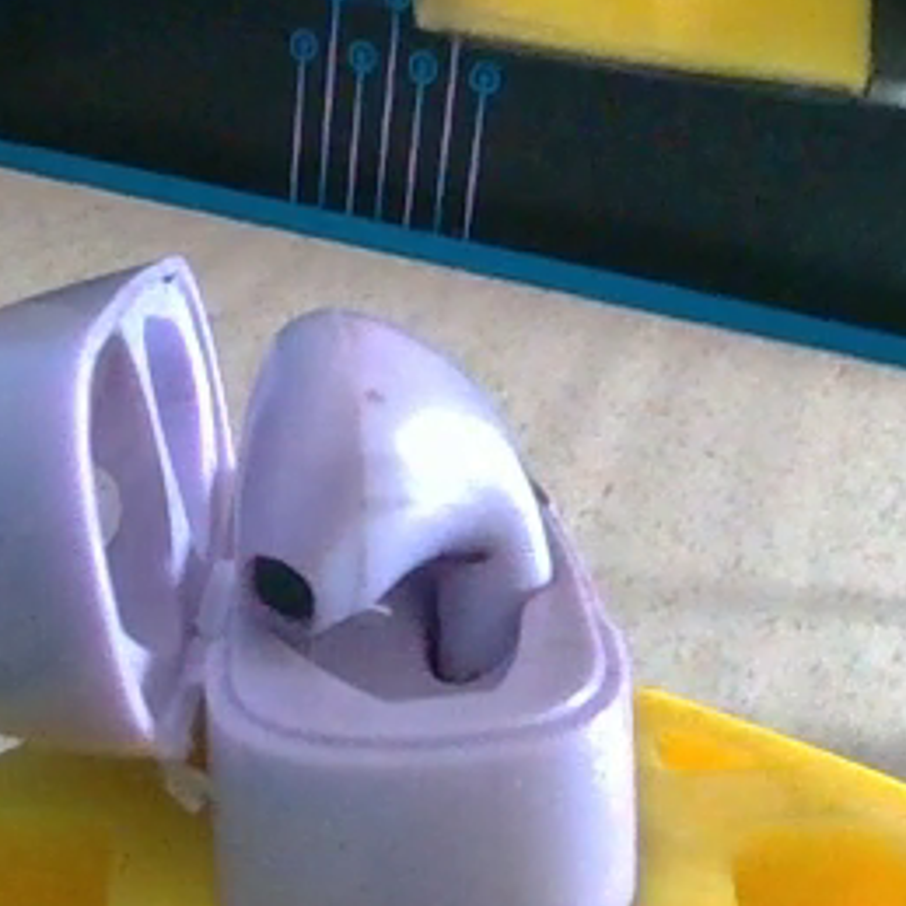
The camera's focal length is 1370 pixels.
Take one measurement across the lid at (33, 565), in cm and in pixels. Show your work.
Real size ≈ 2.1 cm
Edges: (25, 736), (48, 295)
Size in the image = √((48 - 25)² + (736 - 295)²) = 442 px
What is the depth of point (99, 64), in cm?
84.1
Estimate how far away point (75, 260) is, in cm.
70.1
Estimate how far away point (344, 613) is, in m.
0.064
